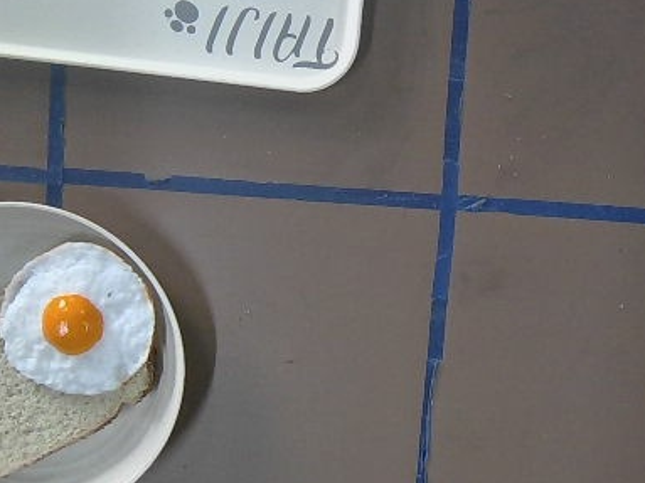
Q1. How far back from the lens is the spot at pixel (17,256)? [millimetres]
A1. 502 mm

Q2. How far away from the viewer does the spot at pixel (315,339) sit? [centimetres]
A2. 49.6 cm

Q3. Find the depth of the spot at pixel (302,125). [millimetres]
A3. 484 mm

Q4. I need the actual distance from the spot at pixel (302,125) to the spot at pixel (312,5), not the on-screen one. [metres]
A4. 0.072 m

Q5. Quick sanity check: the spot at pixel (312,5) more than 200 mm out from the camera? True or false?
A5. true

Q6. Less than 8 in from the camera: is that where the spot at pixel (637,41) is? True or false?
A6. false

